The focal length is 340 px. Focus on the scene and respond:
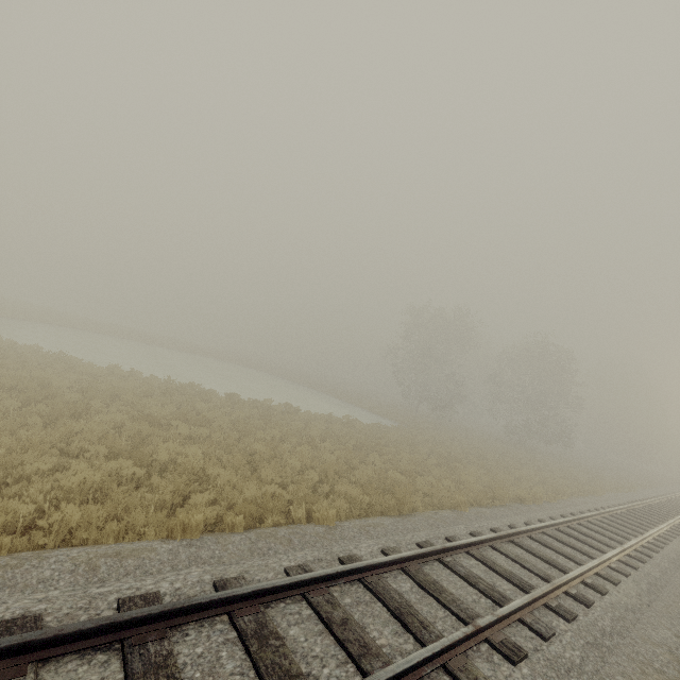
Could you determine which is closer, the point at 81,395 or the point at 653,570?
the point at 653,570

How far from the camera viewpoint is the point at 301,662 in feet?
12.0

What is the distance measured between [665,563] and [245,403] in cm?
1696

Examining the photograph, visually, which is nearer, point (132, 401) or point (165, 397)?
point (132, 401)

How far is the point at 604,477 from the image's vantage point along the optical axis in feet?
95.1

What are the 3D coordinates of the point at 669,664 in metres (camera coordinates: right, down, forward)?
(5.51, 5.42, 5.68)

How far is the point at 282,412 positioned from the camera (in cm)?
1827

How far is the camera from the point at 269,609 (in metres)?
4.28

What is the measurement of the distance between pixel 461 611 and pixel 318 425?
42.6ft

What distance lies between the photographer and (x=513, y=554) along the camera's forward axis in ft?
25.7

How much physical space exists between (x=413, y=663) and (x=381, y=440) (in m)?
14.5

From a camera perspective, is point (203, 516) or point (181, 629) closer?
point (181, 629)

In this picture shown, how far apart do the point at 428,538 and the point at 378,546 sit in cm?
163

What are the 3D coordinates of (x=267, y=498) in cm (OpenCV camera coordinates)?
(-160, 350, 750)

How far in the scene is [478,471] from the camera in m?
18.5

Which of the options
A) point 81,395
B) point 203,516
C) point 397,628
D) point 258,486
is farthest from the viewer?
point 81,395

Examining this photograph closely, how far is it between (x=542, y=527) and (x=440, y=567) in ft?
18.4

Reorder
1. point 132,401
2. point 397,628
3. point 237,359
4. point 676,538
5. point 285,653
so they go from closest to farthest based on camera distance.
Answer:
1. point 285,653
2. point 397,628
3. point 132,401
4. point 676,538
5. point 237,359

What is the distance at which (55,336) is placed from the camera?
2762 cm
